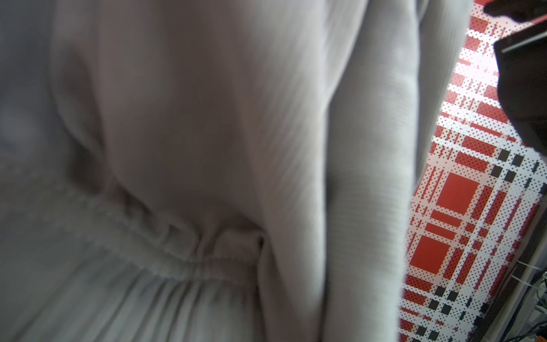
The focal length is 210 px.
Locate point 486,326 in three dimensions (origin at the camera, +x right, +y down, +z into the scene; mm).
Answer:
(485, 331, 469)

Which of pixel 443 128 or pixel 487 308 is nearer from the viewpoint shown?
pixel 443 128

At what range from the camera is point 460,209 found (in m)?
0.459

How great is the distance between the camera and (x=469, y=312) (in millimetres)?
483

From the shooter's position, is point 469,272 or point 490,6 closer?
point 490,6

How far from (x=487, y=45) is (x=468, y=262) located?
0.440 m

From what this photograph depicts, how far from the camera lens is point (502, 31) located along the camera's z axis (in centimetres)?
41.3

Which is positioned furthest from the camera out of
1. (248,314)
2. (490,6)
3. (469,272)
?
(469,272)

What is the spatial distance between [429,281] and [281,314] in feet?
1.921

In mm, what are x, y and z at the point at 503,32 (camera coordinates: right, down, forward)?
(466, -263, 412)

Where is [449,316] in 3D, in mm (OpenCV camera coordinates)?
(417, 322, 489)

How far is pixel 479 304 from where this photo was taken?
479 millimetres

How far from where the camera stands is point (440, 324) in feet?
1.615

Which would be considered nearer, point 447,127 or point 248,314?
point 248,314

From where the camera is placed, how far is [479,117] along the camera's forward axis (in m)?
0.435

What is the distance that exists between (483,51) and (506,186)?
0.901 feet

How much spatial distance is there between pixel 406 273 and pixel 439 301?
101 mm

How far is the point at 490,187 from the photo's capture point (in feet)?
1.473

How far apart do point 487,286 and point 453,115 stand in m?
0.378

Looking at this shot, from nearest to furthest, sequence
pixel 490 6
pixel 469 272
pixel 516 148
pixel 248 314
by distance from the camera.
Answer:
1. pixel 248 314
2. pixel 490 6
3. pixel 516 148
4. pixel 469 272

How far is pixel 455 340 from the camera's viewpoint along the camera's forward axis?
494 mm

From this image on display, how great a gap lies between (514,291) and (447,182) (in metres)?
0.265

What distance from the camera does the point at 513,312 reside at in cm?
44.6
